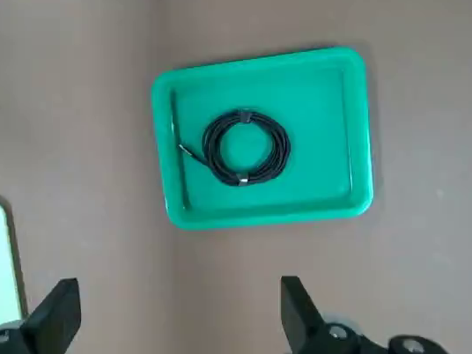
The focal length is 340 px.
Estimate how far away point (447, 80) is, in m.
0.521
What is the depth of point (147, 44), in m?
0.576
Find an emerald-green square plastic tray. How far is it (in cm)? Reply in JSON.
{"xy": [313, 92], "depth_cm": 55.1}
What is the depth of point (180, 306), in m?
0.626
